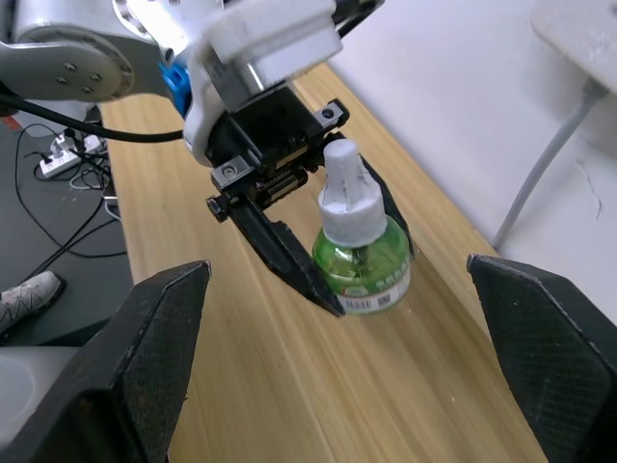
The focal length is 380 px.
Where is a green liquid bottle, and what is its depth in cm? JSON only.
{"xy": [361, 248], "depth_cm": 16.3}
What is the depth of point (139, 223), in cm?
35.7
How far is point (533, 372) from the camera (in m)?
0.075
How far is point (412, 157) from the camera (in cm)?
40.2
